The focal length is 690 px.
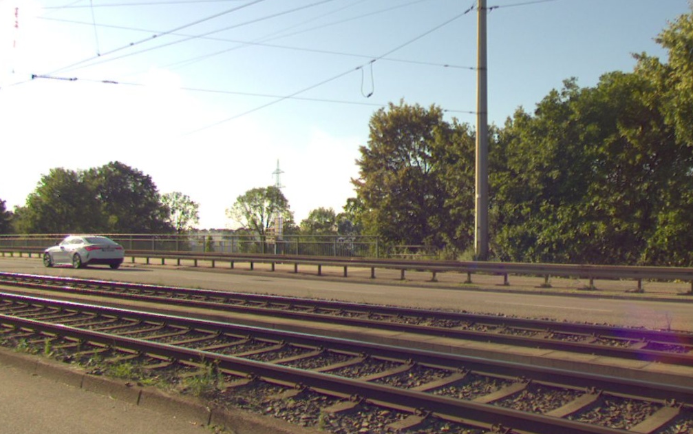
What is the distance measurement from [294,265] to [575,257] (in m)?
10.3

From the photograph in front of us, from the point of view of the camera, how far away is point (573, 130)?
23352mm

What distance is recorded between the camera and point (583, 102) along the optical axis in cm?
2419

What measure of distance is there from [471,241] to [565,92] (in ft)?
24.5

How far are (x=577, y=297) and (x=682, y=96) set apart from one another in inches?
281

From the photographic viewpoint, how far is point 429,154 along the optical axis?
31.4 meters

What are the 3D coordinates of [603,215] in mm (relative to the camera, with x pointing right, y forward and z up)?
(9416, 24374, 70)

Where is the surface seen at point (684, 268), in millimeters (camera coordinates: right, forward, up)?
(10244, 20037, -1516)

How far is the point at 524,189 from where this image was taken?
2501cm

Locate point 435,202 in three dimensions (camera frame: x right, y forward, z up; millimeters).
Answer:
(3889, 29433, 632)

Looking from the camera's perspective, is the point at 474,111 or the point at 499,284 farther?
the point at 474,111

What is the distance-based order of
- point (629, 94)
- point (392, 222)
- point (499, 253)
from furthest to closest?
point (392, 222) → point (499, 253) → point (629, 94)

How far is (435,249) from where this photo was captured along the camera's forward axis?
30.1 metres

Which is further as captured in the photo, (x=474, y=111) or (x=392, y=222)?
(x=392, y=222)

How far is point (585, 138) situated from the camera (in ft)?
74.1

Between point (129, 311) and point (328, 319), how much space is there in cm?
404

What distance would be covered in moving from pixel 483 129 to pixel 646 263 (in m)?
7.90

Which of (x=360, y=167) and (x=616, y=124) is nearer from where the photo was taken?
(x=616, y=124)

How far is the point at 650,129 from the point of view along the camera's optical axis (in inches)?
870

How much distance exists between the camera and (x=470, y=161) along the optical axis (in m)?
27.8

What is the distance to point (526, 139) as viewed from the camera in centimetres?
2623

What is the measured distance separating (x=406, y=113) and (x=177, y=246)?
1470 cm

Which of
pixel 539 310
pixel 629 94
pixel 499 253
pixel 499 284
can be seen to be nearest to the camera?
pixel 539 310
